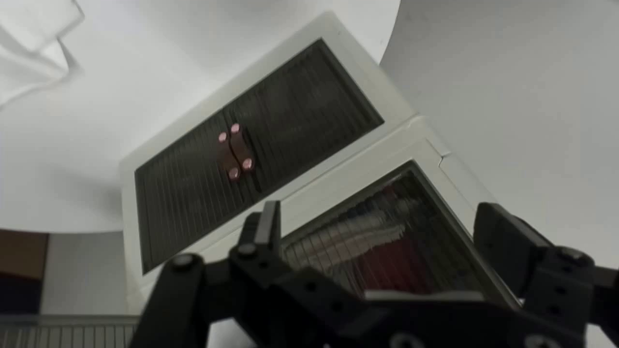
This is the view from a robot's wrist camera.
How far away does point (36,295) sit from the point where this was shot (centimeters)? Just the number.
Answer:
107.7
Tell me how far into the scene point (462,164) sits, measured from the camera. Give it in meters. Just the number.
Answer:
0.348
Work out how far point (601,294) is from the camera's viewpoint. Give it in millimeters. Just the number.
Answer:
113
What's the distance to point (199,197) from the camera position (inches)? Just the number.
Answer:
19.4
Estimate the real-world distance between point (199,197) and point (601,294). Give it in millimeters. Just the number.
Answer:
450
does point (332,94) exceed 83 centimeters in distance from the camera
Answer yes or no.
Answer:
no
